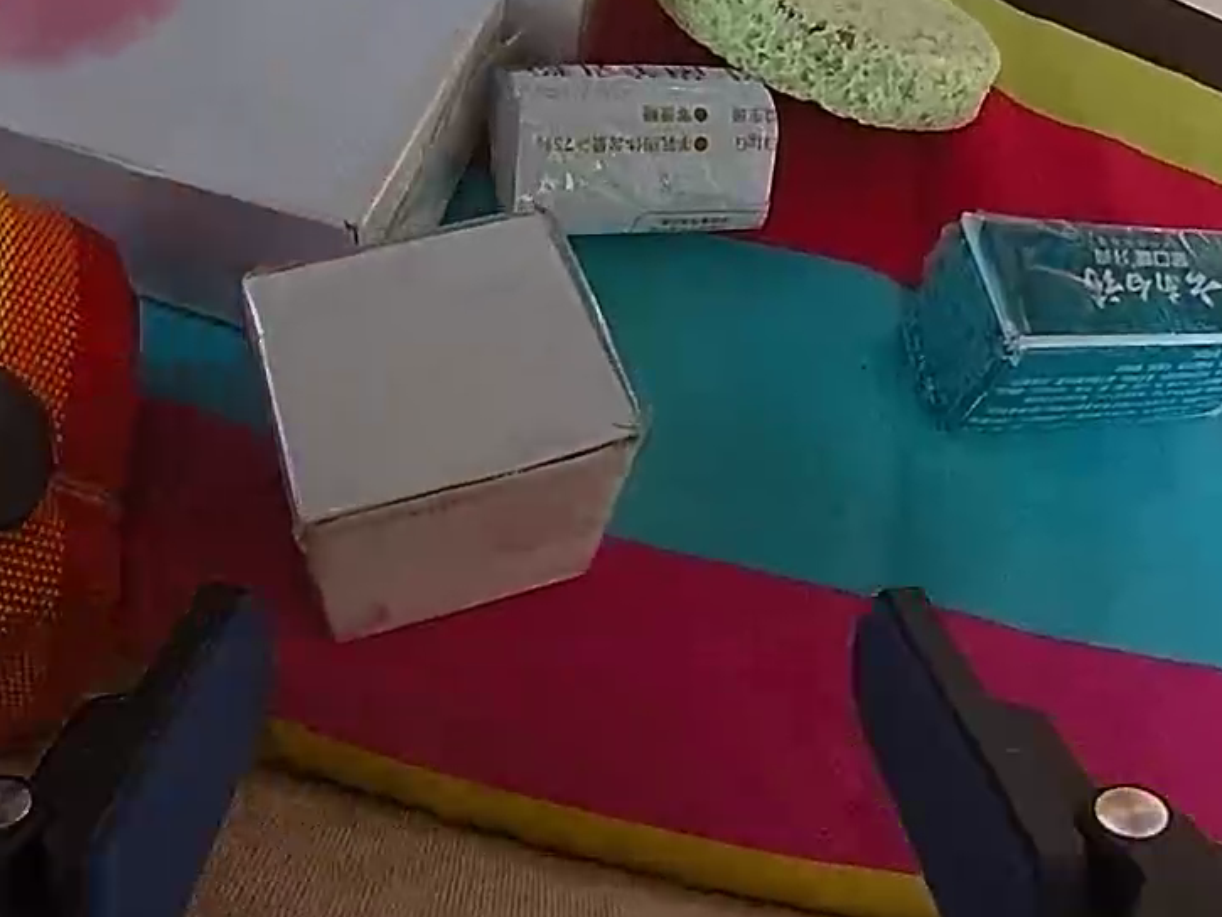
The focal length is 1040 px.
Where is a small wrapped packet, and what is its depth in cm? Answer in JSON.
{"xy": [634, 152], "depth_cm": 16.6}
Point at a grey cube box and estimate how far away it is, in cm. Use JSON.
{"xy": [442, 435], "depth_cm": 11.2}
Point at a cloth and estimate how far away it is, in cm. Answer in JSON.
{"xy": [1081, 673], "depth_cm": 14.7}
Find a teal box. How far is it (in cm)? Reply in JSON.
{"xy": [1099, 317], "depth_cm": 14.9}
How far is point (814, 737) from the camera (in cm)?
13.9
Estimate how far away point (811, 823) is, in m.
0.131
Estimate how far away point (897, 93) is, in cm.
17.5
